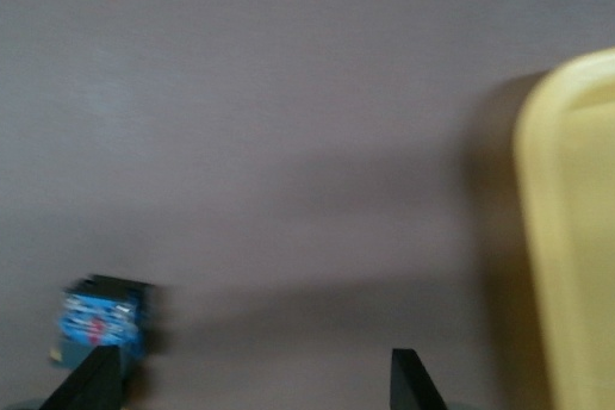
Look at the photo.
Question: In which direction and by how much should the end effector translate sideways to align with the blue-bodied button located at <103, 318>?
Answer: Left: 0.080 meters

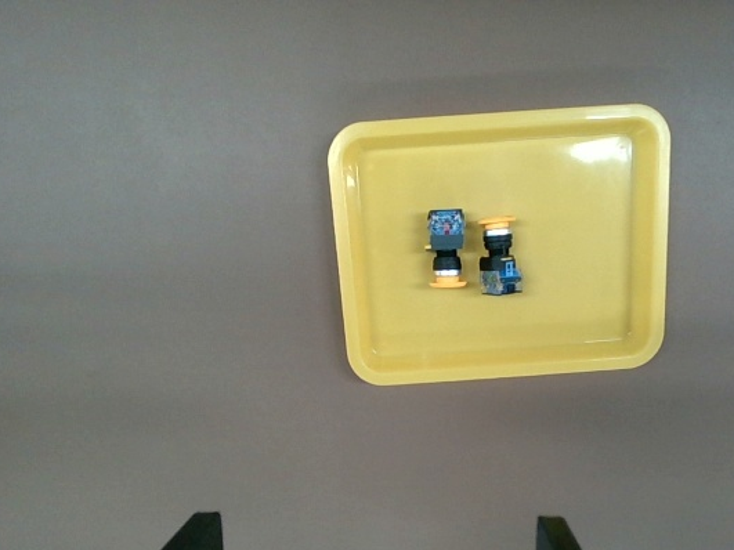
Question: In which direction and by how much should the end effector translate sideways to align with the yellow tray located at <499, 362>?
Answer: Right: 0.100 meters

